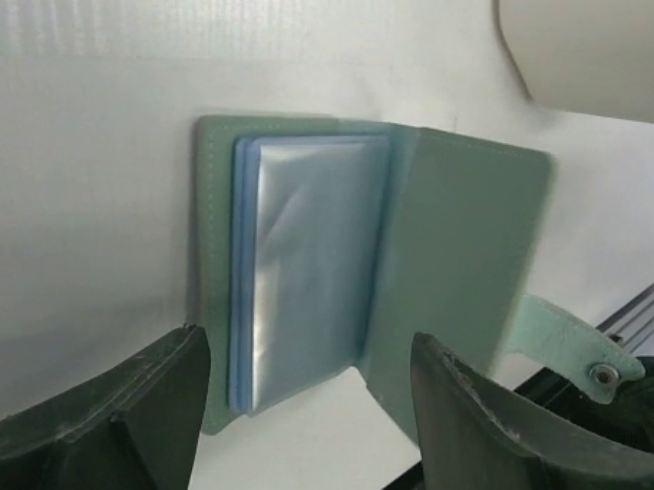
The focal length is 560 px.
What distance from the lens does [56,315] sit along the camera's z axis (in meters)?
0.145

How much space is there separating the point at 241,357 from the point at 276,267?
0.105 feet

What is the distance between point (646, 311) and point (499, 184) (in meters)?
0.583

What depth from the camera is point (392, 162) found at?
198 millimetres

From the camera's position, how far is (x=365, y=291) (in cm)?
21.0

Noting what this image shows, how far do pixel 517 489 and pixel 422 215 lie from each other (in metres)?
0.131

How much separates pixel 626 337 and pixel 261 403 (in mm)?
538

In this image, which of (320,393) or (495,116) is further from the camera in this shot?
(495,116)

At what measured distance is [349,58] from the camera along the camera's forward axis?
197mm

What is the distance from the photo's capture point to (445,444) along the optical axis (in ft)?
0.326

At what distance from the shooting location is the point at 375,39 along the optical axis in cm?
20.5

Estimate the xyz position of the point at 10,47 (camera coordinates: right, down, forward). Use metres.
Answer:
(-0.069, -0.043, 0.124)

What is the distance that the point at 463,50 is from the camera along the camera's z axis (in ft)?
0.805

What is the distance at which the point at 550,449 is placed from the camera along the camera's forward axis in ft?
0.234

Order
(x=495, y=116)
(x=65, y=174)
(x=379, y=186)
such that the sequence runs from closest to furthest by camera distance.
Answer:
(x=65, y=174) → (x=379, y=186) → (x=495, y=116)

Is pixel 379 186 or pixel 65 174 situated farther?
pixel 379 186

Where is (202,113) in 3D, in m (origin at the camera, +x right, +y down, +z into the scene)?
(-0.035, -0.037, 0.162)

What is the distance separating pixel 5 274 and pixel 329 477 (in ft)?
0.588

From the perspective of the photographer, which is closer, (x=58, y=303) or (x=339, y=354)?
(x=58, y=303)

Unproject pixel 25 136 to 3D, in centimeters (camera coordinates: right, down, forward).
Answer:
(-7.0, -2.5, 13.0)

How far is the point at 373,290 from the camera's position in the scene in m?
0.210

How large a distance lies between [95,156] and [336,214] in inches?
3.05

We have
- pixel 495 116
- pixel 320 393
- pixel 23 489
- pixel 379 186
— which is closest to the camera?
pixel 23 489
